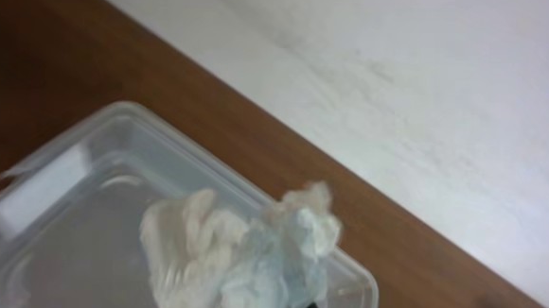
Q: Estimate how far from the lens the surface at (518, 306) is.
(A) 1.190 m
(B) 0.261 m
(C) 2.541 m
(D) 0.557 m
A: (D) 0.557 m
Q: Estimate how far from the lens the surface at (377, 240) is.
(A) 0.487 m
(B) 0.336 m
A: (A) 0.487 m
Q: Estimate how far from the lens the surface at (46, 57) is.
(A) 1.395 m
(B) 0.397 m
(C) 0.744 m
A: (B) 0.397 m
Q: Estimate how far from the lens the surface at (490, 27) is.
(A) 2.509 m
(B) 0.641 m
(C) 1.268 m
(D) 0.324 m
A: (D) 0.324 m
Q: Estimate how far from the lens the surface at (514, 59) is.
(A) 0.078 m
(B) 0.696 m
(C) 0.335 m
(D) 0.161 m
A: (C) 0.335 m
